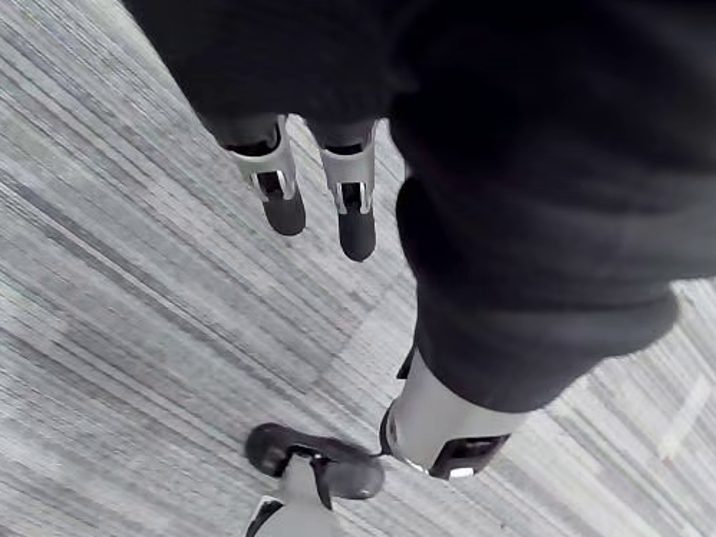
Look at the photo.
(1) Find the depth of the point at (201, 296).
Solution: The point at (201, 296) sits about 56.4 centimeters away.
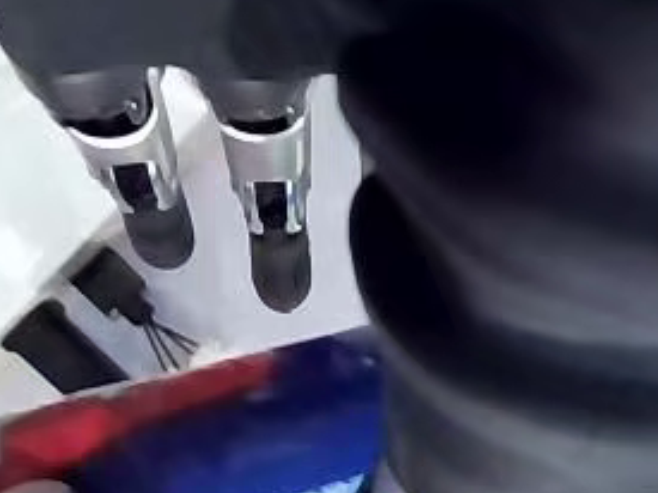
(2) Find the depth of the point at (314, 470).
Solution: The point at (314, 470) sits about 9.8 centimeters away.
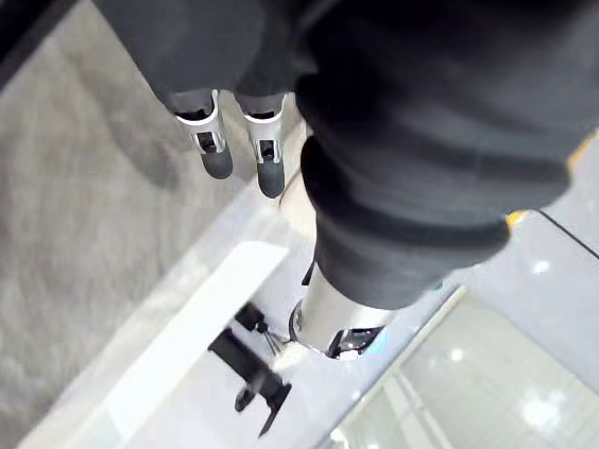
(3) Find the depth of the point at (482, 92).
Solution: The point at (482, 92) sits about 4.6 centimeters away.
